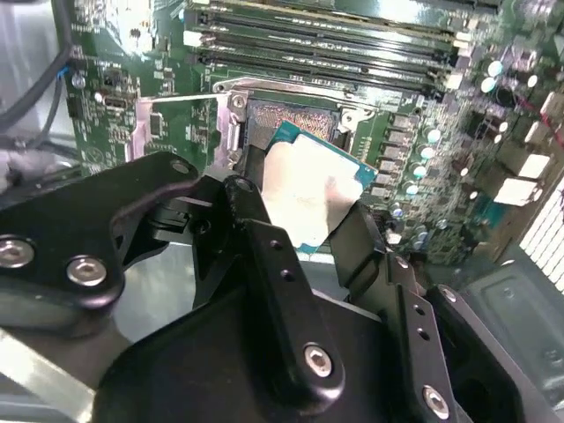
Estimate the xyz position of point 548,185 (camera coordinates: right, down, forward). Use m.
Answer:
(0.168, -0.015, 0.216)

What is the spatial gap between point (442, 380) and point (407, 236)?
0.218 meters

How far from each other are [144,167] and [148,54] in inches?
5.73

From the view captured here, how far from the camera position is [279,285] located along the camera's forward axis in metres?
0.074

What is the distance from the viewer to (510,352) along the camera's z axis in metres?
0.196

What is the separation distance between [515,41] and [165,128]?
22.2 centimetres

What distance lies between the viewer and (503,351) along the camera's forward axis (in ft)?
0.314

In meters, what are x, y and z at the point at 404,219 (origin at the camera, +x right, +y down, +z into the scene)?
(0.096, 0.008, 0.272)

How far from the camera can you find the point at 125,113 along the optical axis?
0.228 meters

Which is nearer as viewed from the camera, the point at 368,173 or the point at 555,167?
the point at 368,173

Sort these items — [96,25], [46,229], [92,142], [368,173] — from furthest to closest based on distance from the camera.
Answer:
[92,142] → [96,25] → [368,173] → [46,229]

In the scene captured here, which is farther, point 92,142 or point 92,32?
point 92,142

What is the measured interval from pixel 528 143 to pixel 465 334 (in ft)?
0.583

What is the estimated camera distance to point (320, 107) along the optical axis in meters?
0.224

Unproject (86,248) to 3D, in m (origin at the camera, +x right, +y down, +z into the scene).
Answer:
(-0.036, 0.007, 0.064)

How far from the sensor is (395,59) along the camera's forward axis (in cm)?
20.7

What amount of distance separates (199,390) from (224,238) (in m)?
0.056

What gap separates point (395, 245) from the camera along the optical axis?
0.939 feet

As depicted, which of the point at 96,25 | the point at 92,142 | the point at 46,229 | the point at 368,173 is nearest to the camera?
the point at 46,229

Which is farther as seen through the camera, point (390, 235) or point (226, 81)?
point (390, 235)

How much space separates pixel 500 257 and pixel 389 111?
13.5 cm

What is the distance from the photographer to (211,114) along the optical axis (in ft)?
0.748

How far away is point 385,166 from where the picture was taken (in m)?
0.240
